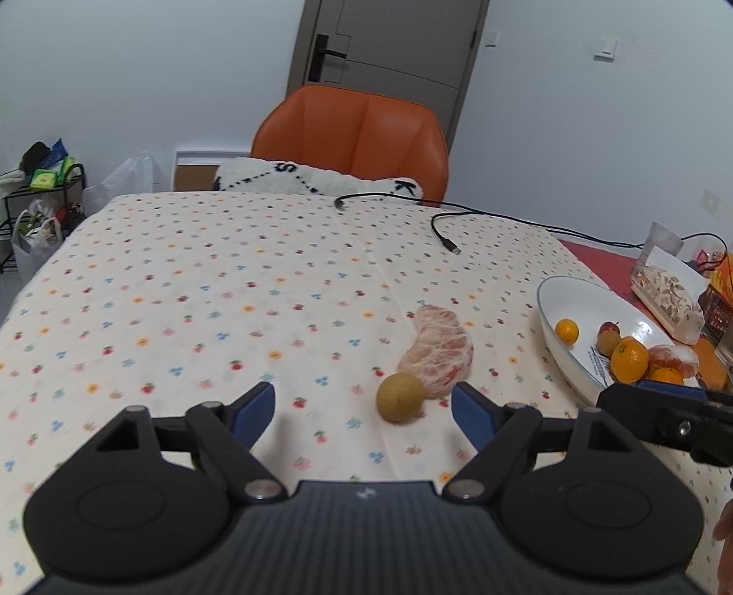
Query: Depth-wise, which is further back, the point at (156, 345) or the point at (474, 319)?
Result: point at (474, 319)
Query: How far from the camera would you say the point at (190, 66) is, in cm?
Result: 113.9
Query: Is it the point at (180, 105) or the point at (160, 204) that's farther from the camera?
Result: point at (180, 105)
